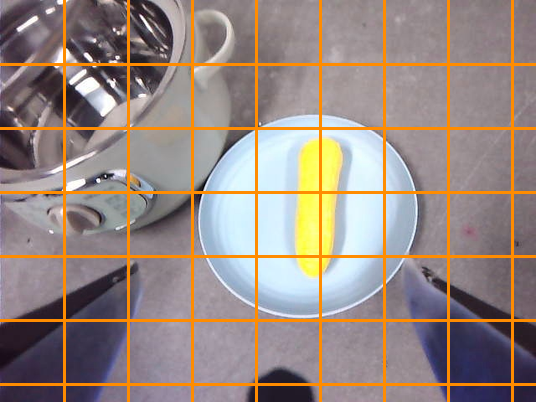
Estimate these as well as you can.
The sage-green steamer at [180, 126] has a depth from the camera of 32 cm.
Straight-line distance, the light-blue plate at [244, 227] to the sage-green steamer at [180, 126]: 12 cm.
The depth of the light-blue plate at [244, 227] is 37 cm.
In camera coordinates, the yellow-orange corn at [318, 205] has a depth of 33 cm.
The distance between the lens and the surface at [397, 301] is 32 cm.
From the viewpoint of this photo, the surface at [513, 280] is 31 cm away.
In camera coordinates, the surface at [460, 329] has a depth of 8 cm.
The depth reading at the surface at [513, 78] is 38 cm.
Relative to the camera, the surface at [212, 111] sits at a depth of 35 cm.
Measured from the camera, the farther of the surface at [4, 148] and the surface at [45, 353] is the surface at [4, 148].
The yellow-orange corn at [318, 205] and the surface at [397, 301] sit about 10 cm from each other.
